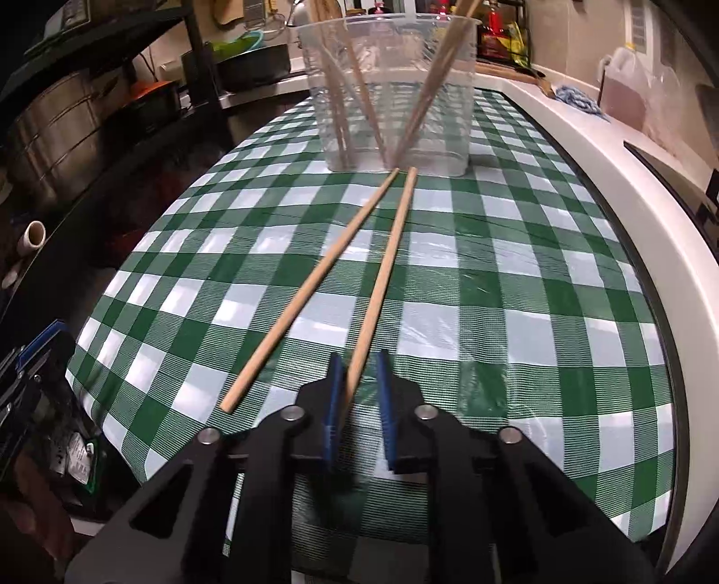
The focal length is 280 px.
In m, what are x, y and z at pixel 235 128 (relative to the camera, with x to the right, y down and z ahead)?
(-0.407, -0.542, 0.721)

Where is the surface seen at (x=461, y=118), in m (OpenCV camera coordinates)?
(0.089, -0.153, 0.194)

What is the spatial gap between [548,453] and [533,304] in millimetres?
86

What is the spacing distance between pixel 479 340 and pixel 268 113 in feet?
2.788

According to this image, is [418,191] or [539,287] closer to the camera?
[539,287]

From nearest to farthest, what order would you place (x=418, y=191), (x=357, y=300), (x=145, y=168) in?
(x=357, y=300) → (x=418, y=191) → (x=145, y=168)

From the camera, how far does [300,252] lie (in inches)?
7.34

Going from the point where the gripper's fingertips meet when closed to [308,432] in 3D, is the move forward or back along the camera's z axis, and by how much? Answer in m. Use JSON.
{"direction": "back", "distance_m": 0.055}

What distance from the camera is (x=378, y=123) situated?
0.214m

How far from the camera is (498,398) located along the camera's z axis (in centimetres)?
11.2

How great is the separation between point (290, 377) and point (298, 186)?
0.188m

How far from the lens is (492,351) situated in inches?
5.01

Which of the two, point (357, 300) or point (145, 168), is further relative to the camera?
point (145, 168)

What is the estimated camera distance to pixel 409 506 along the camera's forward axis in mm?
88

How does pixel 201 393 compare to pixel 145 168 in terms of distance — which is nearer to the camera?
pixel 201 393

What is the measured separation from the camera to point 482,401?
4.43 inches

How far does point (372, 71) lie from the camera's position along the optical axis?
0.566 ft

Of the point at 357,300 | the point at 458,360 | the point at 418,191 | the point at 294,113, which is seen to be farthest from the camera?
the point at 294,113

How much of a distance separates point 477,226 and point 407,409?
0.151 meters

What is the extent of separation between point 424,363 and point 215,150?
96.9cm

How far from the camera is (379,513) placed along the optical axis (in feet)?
0.286

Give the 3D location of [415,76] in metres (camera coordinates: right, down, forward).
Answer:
(0.046, -0.178, 0.170)

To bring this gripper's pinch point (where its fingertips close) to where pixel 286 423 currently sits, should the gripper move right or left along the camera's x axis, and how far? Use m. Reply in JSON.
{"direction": "left", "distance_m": 0.023}

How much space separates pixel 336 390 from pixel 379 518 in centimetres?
6.1

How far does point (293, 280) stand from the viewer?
0.171 meters

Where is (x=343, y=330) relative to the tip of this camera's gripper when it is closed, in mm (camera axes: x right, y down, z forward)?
(-9, -17, 16)

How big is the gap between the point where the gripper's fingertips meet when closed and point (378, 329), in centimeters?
2.4
